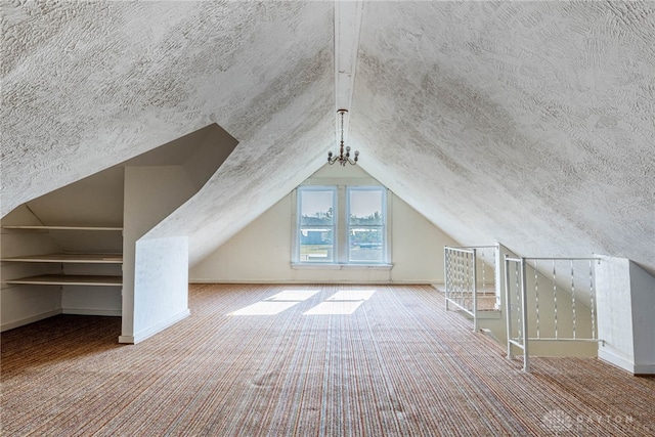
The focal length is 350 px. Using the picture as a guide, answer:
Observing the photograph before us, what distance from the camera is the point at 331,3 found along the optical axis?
72.7 inches

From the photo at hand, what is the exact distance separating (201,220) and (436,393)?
3.05 metres

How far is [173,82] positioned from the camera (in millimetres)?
1717

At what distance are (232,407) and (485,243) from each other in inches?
171

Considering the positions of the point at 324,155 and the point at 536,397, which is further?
the point at 324,155

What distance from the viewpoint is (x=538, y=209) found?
284 cm

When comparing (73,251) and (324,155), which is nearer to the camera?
(73,251)

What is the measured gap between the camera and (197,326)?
12.6 ft

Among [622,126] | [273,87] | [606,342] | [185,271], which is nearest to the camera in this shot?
[622,126]

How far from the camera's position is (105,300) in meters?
4.30

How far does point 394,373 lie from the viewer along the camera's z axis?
2562 millimetres

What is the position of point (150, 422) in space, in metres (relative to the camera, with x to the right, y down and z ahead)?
(-0.96, 1.10, 1.90)

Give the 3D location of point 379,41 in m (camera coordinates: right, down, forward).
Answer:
(0.32, -1.08, 2.14)

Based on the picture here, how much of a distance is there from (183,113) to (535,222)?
301cm

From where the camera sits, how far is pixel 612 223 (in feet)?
7.44

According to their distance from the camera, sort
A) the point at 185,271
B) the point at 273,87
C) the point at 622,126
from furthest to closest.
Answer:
1. the point at 185,271
2. the point at 273,87
3. the point at 622,126

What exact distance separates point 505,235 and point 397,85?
8.52ft

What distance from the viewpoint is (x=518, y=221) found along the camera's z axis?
3445mm

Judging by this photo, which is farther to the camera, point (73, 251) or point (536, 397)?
point (73, 251)

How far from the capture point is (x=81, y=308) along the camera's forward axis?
14.3 feet

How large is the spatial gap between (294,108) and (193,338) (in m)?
2.39

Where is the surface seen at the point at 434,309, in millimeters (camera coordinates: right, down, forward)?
(1419, 1208, 4652)

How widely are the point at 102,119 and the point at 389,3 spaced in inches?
59.6
